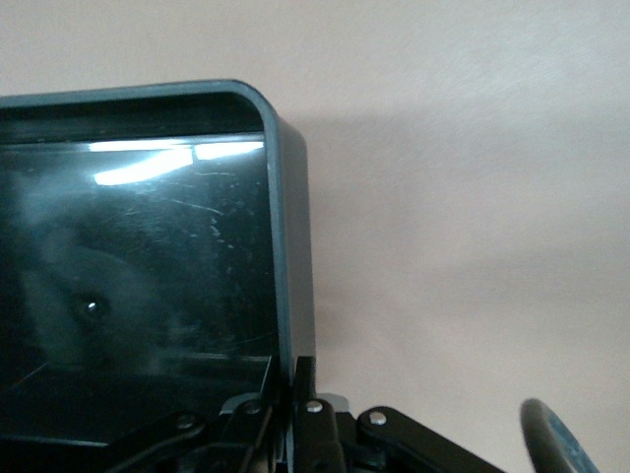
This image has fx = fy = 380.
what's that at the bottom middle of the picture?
it's a black gripper with silver screws in it.
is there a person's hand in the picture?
no, there's no hand in view.
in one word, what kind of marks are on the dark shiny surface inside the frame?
scratches
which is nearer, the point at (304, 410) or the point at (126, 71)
the point at (304, 410)
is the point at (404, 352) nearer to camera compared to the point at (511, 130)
no
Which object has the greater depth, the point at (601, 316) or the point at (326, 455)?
the point at (601, 316)
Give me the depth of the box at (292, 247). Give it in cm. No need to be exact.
13 centimetres
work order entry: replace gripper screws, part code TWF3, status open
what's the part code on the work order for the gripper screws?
it's TWF3
